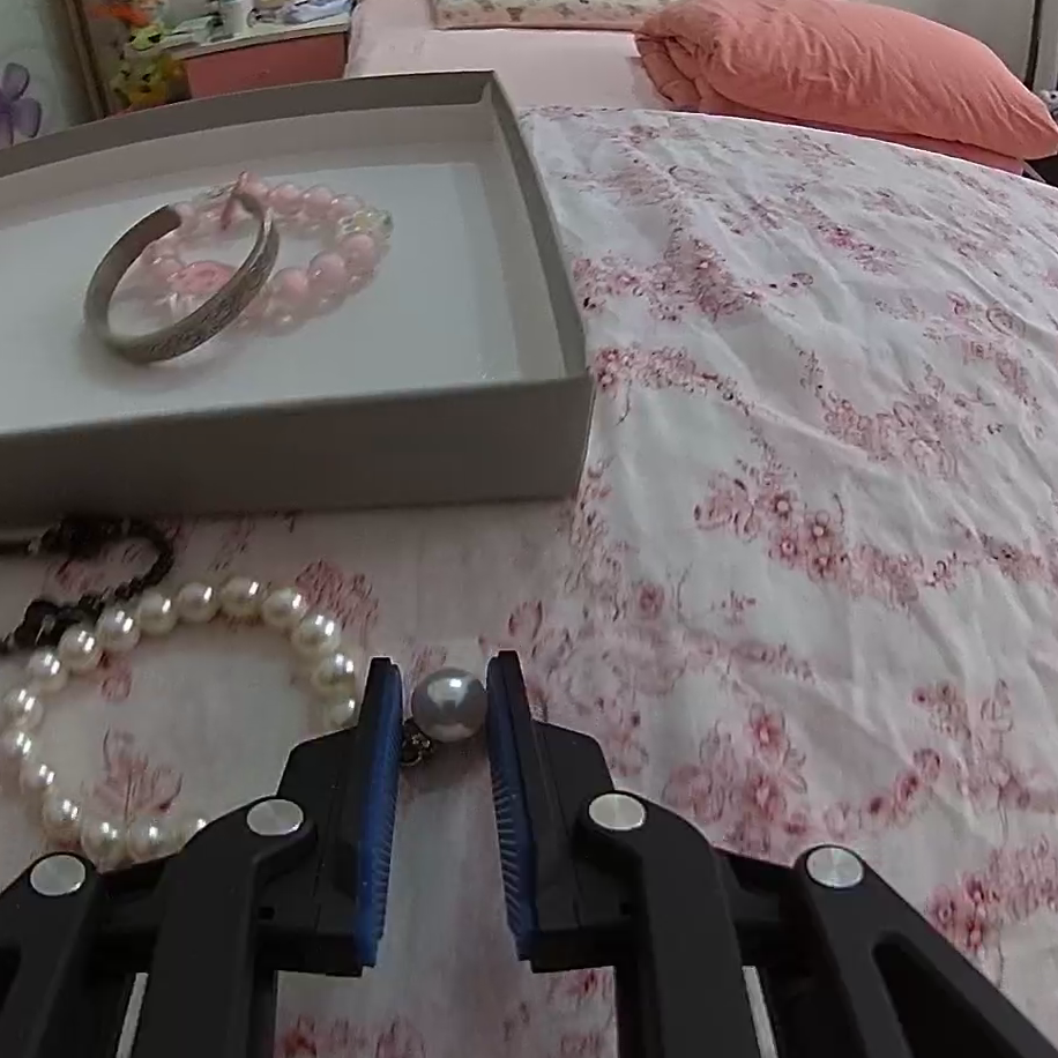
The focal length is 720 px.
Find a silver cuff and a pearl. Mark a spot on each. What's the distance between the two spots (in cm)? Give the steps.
Silver cuff: pixel (224, 305), depth ~ 18.6 cm
Pearl: pixel (448, 701), depth ~ 11.9 cm
Gap in the image plane ~ 10.8 cm
Depth gap = 18.6 - 11.9 = 6.7 cm
Total distance = sqrt(gap in the image plane**2 + depth gap**2) = sqrt(10.8**2 + 6.7**2) = 12.7 cm
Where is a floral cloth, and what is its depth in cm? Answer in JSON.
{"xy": [937, 556], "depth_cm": 14.1}
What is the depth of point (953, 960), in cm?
4.4
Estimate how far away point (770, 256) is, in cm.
22.2
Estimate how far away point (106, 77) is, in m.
1.76
